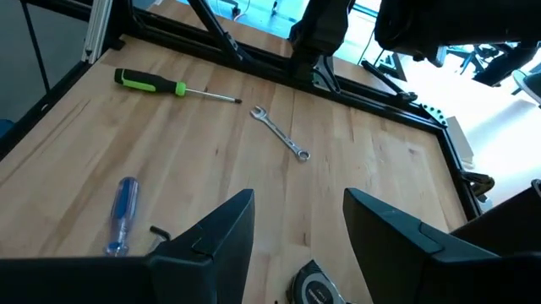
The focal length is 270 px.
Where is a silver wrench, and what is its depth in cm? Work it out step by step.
Position in the image: (258, 113)
Edge pixels: (254, 108), (306, 160)
Size in pixels = sqrt((306 - 254)^2 + (160 - 108)^2) = 74 px
Actual size ≈ 13.9 cm
Distance = focal length * actual size / size in pixels = 270 * 13.9 / 74 = 50.7 cm
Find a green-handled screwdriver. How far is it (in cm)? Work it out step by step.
Position in the image: (141, 80)
Edge pixels: (115, 75), (241, 102)
Size in pixels = sqrt((241 - 115)^2 + (102 - 75)^2) = 129 px
Actual size ≈ 21.0 cm
Distance = focal length * actual size / size in pixels = 270 * 21.0 / 129 = 44.0 cm
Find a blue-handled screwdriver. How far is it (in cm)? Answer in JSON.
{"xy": [122, 210], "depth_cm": 31.9}
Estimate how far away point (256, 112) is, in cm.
51.1
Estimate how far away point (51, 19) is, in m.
0.52
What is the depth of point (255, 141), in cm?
46.9
